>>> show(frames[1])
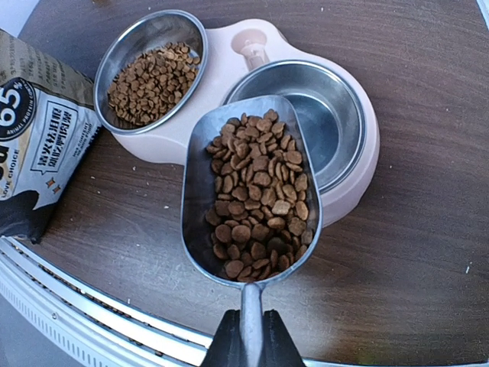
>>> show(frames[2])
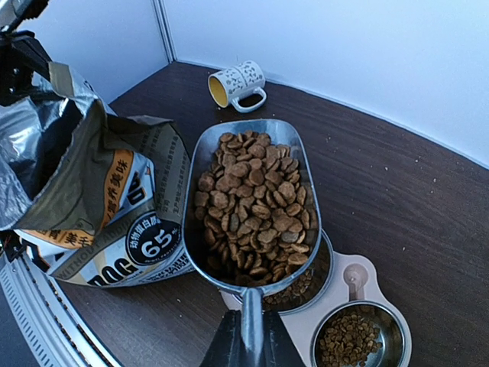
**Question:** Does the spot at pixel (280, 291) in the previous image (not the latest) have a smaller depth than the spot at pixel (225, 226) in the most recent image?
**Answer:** No

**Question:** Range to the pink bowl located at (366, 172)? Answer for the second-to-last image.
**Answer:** 178 mm

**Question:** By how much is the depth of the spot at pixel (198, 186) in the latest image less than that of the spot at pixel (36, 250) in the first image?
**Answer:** 175 mm

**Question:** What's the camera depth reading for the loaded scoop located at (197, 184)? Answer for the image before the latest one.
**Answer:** 124 mm

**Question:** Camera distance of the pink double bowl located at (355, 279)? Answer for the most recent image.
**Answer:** 295 mm

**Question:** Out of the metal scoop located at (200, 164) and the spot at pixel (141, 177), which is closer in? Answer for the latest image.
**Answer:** The metal scoop located at (200, 164)

